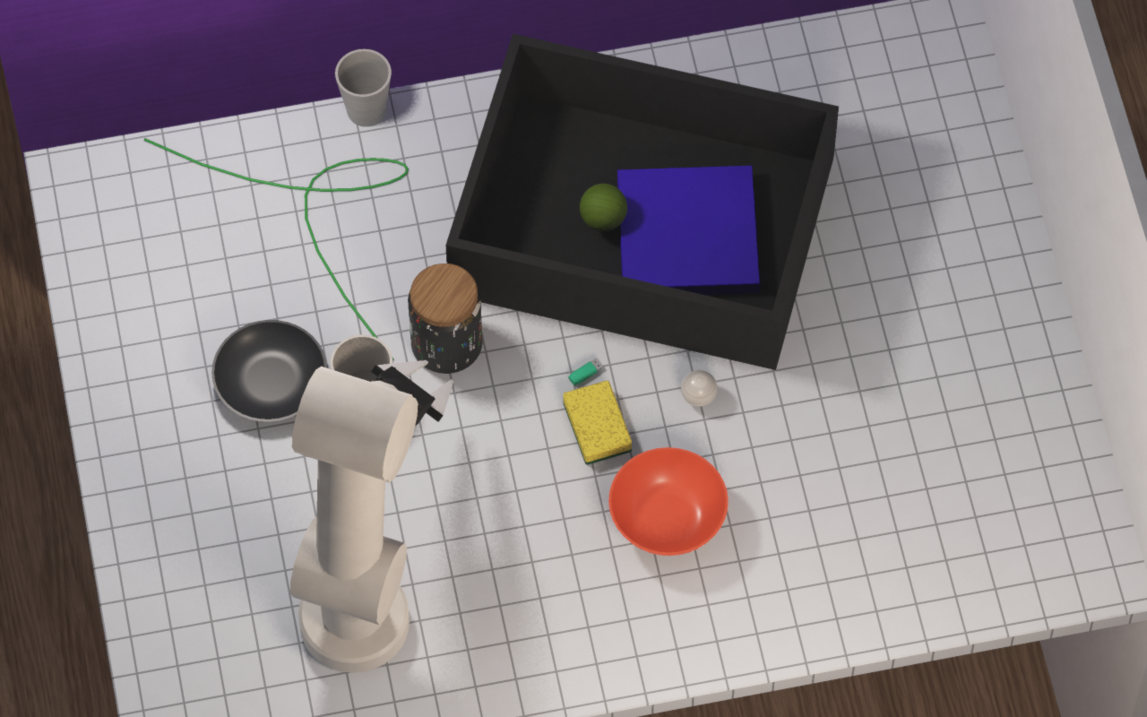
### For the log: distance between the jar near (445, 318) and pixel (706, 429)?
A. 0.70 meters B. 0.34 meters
B

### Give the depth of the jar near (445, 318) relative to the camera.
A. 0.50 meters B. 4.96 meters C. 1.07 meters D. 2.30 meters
B

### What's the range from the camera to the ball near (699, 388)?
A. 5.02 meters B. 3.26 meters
A

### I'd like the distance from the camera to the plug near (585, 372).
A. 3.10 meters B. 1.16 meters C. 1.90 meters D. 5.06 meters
D

